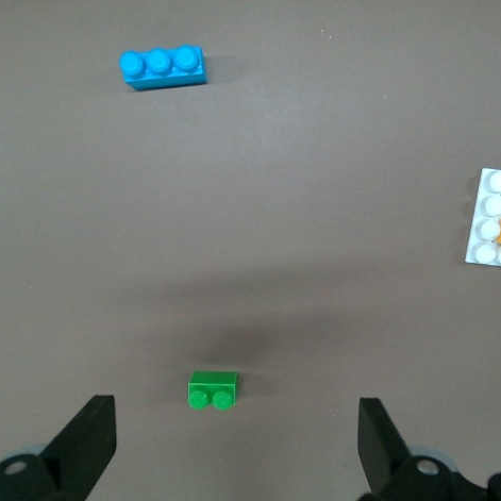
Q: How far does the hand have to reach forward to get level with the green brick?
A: 36.7 cm.
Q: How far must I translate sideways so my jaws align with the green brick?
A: Left: 5.9 cm.
